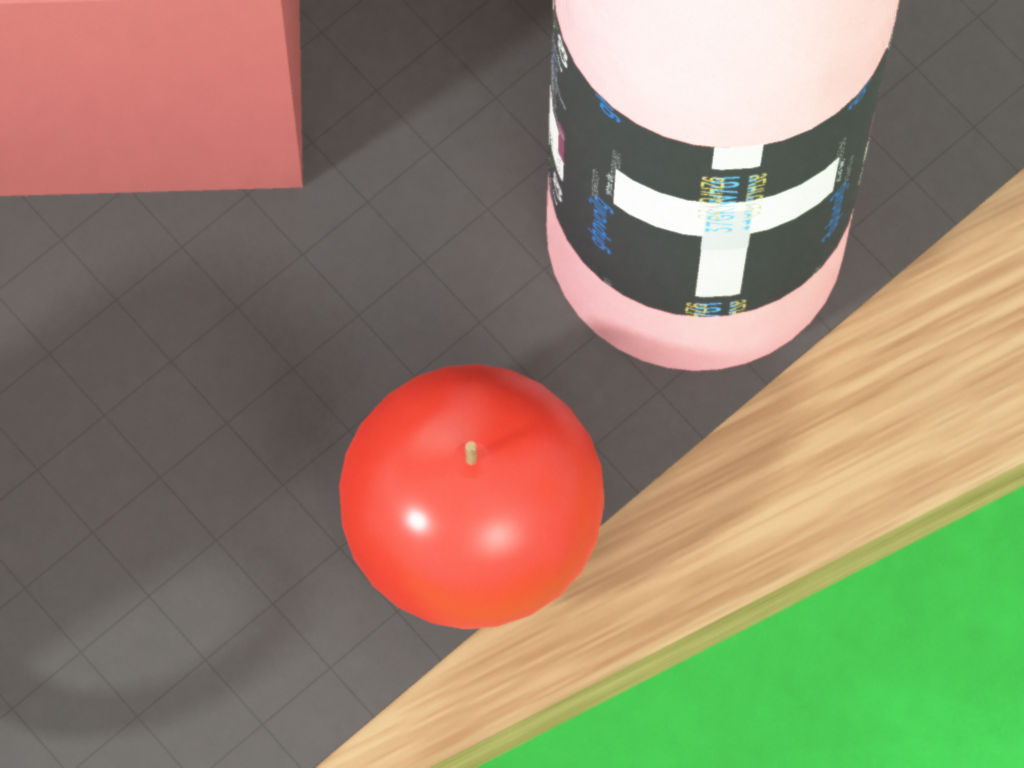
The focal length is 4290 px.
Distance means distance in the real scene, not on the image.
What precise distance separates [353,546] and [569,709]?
79mm

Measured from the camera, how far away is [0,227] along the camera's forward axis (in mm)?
1091

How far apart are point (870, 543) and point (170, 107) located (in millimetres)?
205

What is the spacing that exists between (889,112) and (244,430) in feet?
0.608

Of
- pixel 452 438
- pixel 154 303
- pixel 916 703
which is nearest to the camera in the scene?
pixel 452 438

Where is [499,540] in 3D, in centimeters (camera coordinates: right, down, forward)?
(-0.3, 3.7, 100.8)

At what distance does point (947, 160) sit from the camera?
1.098 meters

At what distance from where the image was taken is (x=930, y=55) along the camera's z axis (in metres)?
1.107

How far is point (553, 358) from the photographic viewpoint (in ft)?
3.543

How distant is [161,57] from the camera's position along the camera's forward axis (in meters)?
1.013

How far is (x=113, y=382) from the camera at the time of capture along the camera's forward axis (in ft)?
3.535

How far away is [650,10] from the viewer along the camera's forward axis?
895 millimetres

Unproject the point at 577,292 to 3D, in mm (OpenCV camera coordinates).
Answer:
(16, -23, 1070)

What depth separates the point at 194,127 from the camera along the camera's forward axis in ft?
3.459

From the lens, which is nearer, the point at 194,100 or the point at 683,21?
the point at 683,21

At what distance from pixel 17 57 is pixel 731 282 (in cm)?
17.7

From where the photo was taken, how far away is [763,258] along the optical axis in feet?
3.307

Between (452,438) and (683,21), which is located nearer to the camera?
(683,21)

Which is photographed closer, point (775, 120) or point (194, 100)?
point (775, 120)

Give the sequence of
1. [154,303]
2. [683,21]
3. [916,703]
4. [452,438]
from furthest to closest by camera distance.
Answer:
[916,703] > [154,303] > [452,438] > [683,21]

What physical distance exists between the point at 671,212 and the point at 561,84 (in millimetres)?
39

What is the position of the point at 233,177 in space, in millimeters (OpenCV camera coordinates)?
(-71, -52, 1087)

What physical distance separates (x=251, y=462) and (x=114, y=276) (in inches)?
2.40
